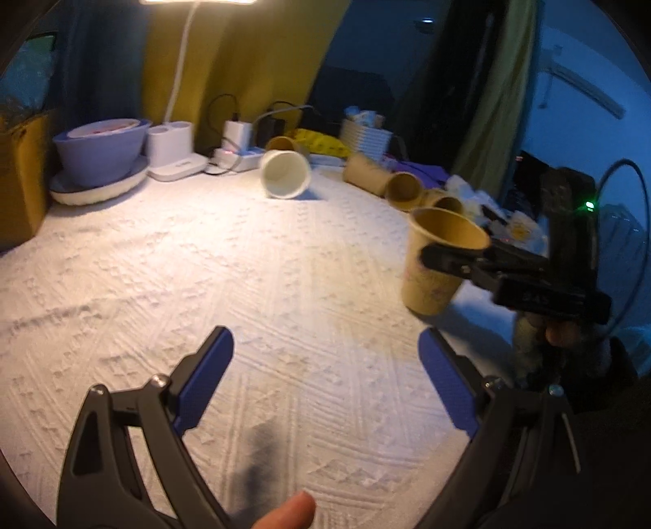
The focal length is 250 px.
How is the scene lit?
A bright lamp at the top left lights the table warmly, while the right side of the room is dim and bluish.

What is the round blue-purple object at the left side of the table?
It looks like a bowl or pot sitting on a saucer.

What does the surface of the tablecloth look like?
It is covered in a raised, woven-looking pattern of lines and small geometric shapes.

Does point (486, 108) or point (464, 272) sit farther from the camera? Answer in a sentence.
In terms of distance to the camera, between point (486, 108) and point (464, 272) the larger belongs to point (486, 108).

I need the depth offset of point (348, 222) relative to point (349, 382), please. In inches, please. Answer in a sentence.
Point (348, 222) sits deeper in the scene than point (349, 382), by 7.4 in.

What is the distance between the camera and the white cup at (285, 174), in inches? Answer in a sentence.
Along the camera's viewing axis, the white cup at (285, 174) is 13.5 in out.

